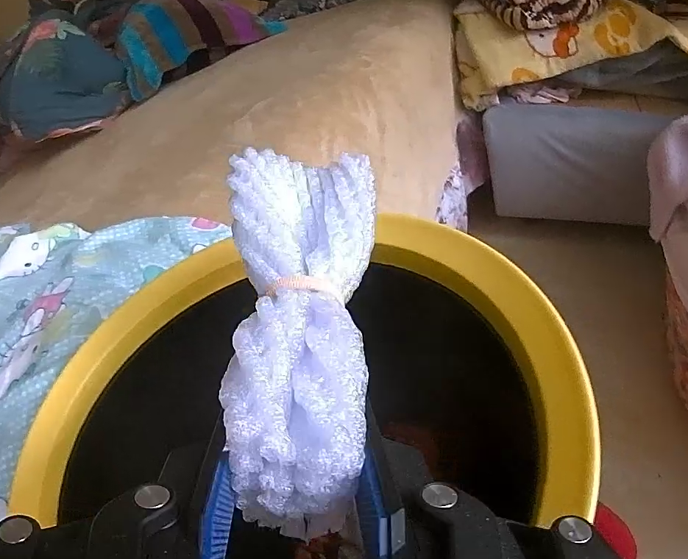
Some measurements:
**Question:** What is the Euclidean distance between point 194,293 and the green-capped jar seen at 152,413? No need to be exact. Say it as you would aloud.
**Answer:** No green-capped jar in view

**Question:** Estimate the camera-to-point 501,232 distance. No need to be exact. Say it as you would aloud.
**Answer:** Eight hundred seventy-four millimetres

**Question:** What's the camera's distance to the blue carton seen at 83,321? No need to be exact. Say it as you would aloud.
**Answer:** Blue carton not found

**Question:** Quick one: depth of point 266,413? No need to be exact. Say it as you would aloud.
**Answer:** Ninety millimetres

